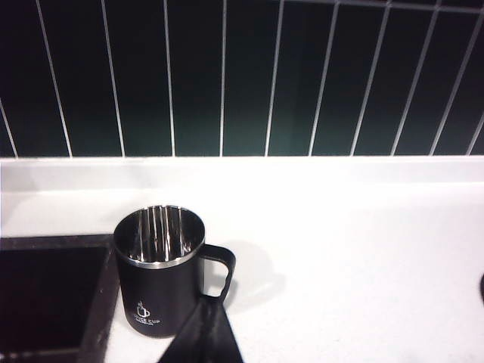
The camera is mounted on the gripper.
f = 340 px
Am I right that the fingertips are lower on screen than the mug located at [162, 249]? yes
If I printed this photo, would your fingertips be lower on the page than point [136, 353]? no
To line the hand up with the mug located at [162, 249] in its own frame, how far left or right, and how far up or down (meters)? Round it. 0.09 m to the left, 0.18 m down
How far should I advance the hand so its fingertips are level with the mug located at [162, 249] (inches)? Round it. 8 in
